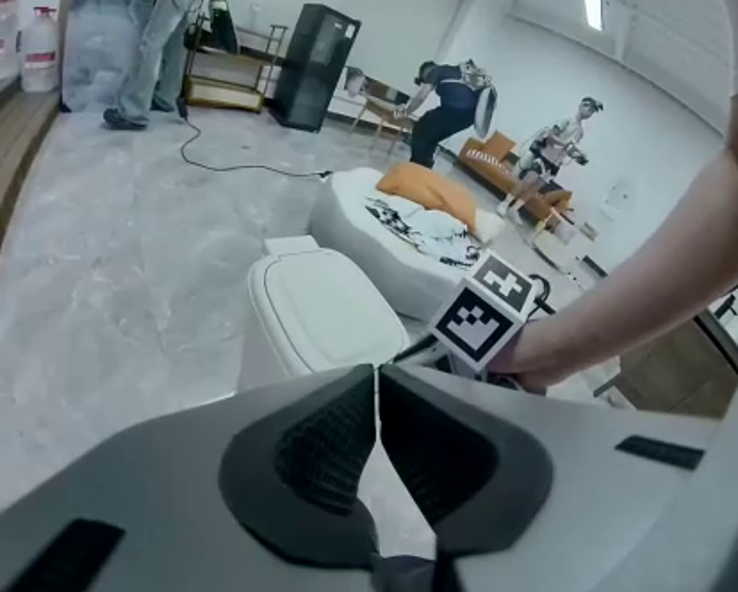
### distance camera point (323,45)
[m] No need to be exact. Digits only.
1.5

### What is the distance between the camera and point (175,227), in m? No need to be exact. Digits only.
0.9

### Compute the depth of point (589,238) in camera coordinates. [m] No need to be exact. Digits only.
2.3

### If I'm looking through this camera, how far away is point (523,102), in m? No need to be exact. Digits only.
3.1

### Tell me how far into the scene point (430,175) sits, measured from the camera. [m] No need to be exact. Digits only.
1.4

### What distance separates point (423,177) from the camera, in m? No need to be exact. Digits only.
1.3

